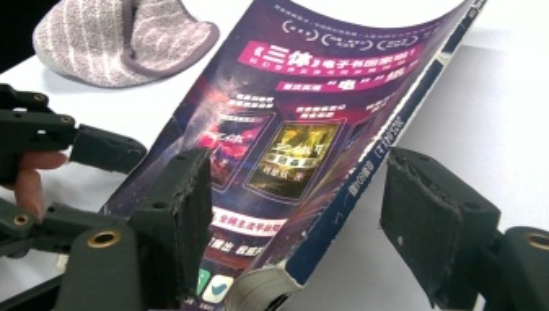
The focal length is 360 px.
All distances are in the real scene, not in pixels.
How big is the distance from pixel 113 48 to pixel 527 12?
354 mm

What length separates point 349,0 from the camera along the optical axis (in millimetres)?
360

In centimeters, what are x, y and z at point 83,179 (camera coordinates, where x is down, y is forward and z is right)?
(1.6, 23.4, -12.8)

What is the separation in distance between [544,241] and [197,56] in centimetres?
30.0

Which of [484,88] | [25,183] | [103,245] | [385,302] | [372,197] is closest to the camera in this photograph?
[103,245]

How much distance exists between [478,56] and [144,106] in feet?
0.83

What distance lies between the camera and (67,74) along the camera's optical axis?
32.5cm

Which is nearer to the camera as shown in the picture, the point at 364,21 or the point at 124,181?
the point at 124,181

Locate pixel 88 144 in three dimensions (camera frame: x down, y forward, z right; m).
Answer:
(-0.007, 0.205, -0.109)

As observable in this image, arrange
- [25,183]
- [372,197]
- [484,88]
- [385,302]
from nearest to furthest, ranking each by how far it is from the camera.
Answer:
[385,302], [372,197], [25,183], [484,88]

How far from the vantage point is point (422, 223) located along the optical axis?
8.5 centimetres

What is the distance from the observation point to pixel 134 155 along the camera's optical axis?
0.21 meters

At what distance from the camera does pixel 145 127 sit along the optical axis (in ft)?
0.87

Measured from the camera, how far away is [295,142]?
8.13 inches

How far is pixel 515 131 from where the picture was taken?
0.20m

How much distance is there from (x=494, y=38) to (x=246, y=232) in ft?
0.77

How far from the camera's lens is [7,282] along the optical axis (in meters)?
0.19

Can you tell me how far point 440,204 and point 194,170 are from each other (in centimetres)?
6.1

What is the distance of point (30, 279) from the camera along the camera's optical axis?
18.4 centimetres

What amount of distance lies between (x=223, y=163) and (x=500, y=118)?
0.531 ft

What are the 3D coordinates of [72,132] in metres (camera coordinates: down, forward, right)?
(-0.013, 0.202, -0.117)

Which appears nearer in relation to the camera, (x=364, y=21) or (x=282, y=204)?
(x=282, y=204)

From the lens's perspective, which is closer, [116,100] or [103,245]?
[103,245]
